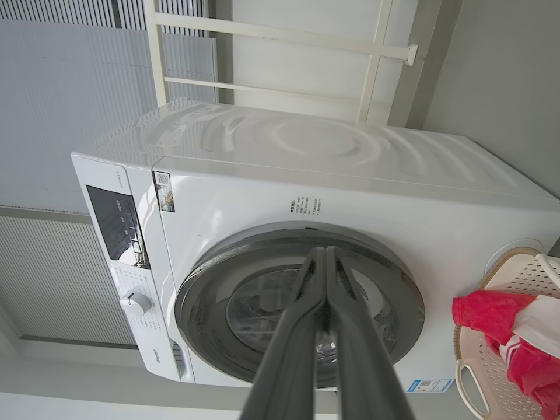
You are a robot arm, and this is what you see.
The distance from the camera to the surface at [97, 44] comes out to 134 cm.
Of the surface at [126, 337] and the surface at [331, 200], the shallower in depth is the surface at [331, 200].
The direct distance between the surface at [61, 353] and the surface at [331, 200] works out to 263 cm.
